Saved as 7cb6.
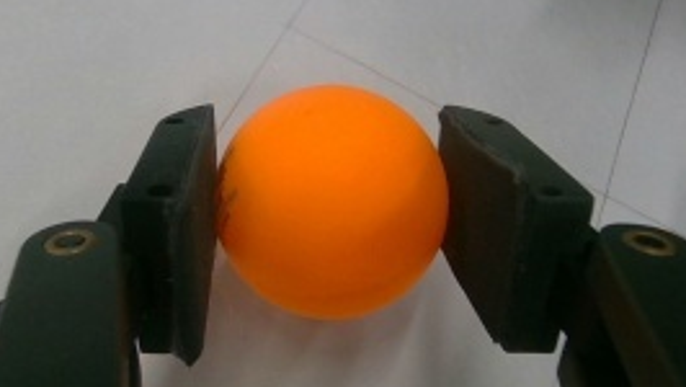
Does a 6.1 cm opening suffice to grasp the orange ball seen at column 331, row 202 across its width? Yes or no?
yes
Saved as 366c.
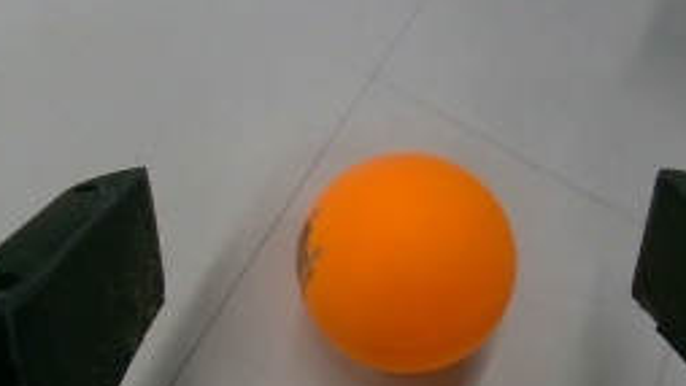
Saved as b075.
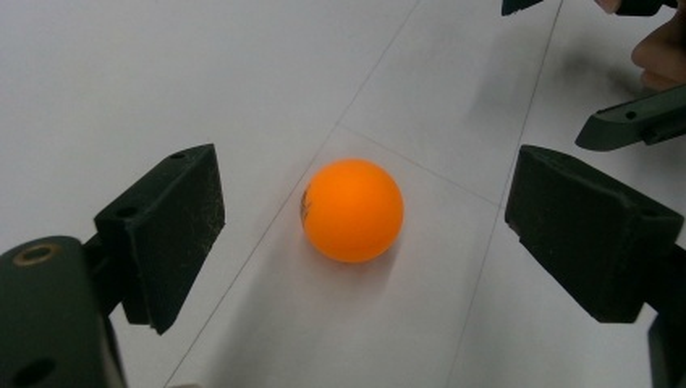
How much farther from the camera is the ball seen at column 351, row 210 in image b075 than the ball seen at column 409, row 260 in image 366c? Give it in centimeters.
2.9 cm
